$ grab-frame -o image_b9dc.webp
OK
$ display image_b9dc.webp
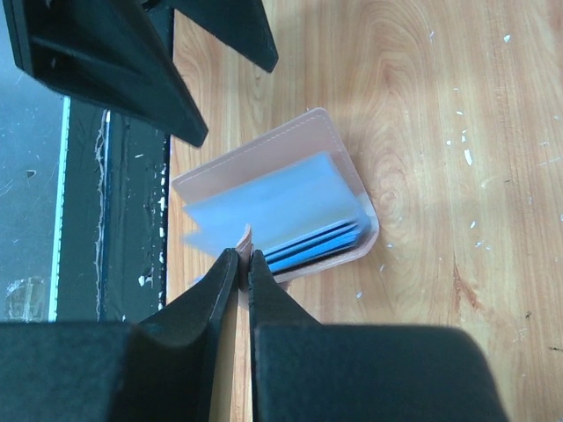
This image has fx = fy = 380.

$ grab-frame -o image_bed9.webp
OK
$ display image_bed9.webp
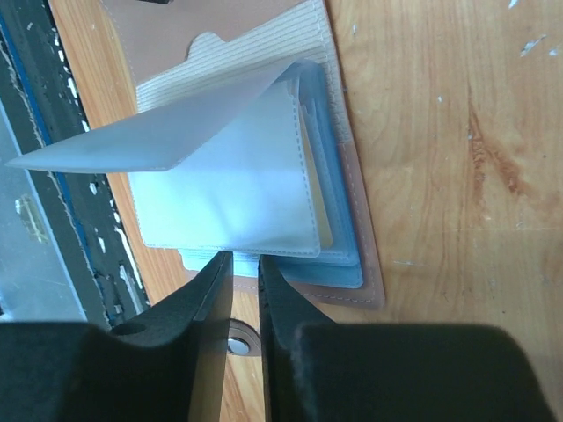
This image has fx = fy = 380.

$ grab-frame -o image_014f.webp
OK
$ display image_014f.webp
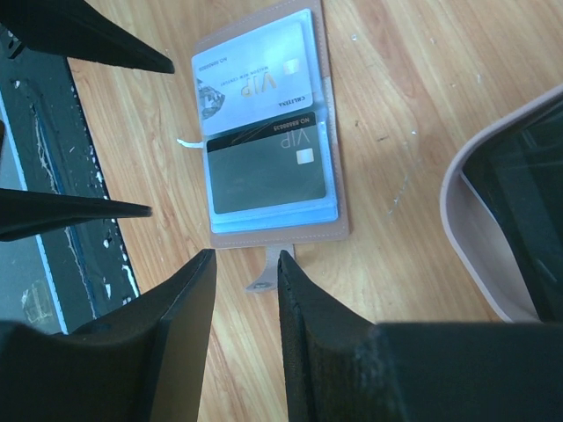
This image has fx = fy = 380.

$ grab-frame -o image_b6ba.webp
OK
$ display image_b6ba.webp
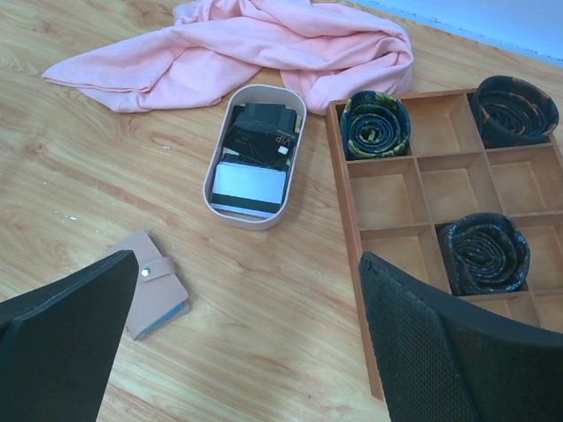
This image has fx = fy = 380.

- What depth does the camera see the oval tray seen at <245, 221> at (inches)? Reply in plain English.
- It's roughly 17.1 inches from the lens.
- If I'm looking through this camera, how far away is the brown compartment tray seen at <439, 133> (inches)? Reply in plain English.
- Roughly 20.4 inches.
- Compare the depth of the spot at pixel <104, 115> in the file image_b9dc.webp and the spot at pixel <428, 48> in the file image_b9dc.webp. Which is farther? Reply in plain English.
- The spot at pixel <104, 115> in the file image_b9dc.webp is the farther one.
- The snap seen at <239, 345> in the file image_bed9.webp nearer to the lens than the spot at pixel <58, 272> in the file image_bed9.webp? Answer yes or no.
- yes
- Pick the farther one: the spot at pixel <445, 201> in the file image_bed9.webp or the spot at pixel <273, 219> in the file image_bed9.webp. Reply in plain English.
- The spot at pixel <273, 219> in the file image_bed9.webp is more distant.
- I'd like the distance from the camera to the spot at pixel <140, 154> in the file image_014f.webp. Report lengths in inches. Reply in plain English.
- 12.7 inches from the camera.
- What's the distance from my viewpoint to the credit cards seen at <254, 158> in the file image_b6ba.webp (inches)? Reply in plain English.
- Around 18.7 inches.
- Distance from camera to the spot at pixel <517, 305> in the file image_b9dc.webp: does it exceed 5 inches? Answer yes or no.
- yes
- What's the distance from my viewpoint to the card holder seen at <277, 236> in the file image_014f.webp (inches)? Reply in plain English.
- 10.1 inches, roughly.
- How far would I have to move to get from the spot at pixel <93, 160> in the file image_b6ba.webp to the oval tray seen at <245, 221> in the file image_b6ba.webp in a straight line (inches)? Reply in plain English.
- Looks like 9.5 inches.
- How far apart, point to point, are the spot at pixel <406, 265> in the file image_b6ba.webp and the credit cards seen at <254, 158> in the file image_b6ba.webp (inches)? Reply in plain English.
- Just about 8.8 inches.
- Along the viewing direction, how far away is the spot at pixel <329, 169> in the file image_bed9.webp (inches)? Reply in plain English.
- Depth: 4.7 inches.
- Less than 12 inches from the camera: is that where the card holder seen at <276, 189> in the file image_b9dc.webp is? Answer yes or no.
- yes
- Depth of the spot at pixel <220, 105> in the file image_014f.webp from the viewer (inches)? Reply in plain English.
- Depth: 10.5 inches.
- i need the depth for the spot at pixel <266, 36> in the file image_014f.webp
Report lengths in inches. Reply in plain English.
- The spot at pixel <266, 36> in the file image_014f.webp sits about 9.8 inches away.
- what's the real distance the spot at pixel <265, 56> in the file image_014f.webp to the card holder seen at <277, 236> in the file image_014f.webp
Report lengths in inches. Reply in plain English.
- The distance is about 4.7 inches.
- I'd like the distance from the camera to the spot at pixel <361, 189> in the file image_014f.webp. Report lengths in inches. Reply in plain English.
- Depth: 9.2 inches.
